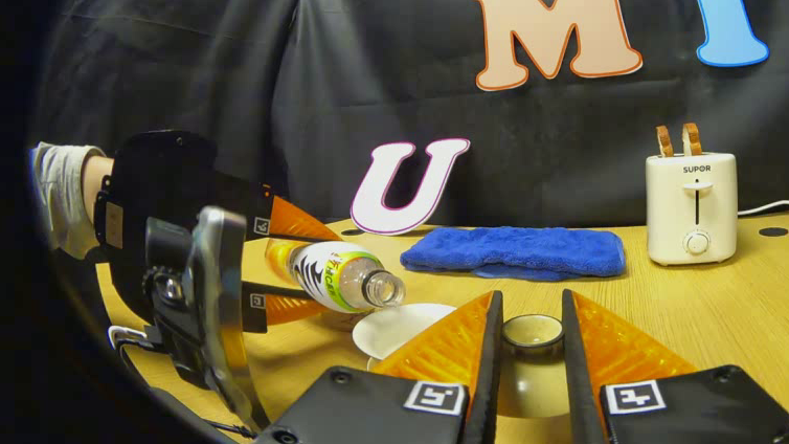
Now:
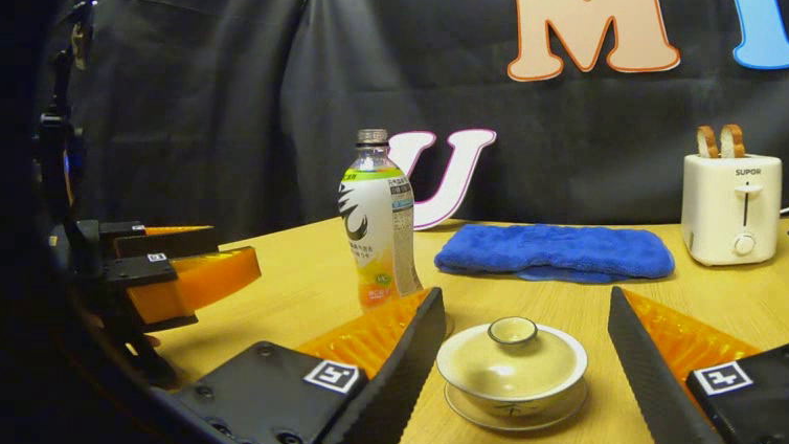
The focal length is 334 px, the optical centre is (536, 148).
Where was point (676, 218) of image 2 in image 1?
[644, 219]
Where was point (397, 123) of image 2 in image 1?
[380, 134]
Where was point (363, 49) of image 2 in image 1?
[347, 65]
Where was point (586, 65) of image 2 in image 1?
[550, 72]
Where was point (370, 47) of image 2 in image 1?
[353, 63]
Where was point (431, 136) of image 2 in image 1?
[410, 146]
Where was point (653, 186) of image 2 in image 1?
[621, 188]
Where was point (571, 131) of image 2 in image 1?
[540, 137]
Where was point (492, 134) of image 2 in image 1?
[466, 143]
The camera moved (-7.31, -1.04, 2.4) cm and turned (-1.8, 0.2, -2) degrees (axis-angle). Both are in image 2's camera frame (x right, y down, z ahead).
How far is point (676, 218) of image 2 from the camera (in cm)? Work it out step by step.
In image 1: (644, 219)
Lens distortion: too large to triangulate
Depth ≈ 69.1 cm
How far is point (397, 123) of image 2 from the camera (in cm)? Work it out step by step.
In image 1: (380, 134)
Lens distortion: too large to triangulate
Depth ≈ 89.3 cm
